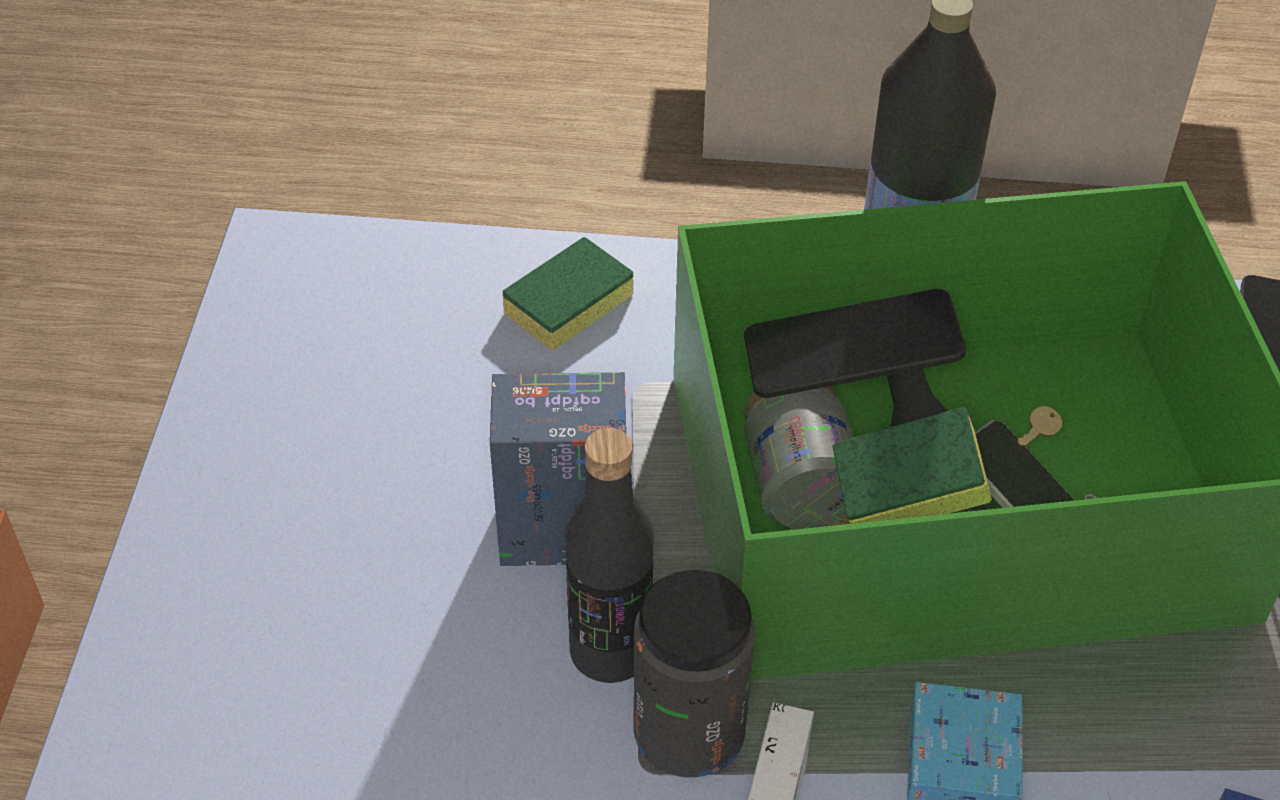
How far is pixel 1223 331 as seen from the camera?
137.6cm

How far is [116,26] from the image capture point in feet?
10.879

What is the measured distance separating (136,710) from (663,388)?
487mm

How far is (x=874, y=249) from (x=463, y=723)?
0.483 m

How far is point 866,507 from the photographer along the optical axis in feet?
4.125

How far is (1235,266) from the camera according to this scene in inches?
115.28

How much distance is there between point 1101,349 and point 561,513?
501 mm

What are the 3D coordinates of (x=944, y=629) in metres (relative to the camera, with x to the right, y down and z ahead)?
(0.217, 0.164, 1.309)

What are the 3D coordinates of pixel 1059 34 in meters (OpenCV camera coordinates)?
(0.646, -0.563, 2.828)

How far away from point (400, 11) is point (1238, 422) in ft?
7.518

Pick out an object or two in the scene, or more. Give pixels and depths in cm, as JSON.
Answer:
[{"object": "sponge", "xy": [912, 469], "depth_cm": 126.1}]

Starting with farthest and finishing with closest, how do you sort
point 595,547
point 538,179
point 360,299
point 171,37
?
1. point 171,37
2. point 538,179
3. point 360,299
4. point 595,547

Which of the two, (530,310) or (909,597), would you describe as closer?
(909,597)

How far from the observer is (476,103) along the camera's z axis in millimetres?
3181

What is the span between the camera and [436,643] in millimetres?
1347

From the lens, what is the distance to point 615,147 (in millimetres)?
3107

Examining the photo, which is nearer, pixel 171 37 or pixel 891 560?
pixel 891 560

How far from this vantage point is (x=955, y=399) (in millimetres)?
1501
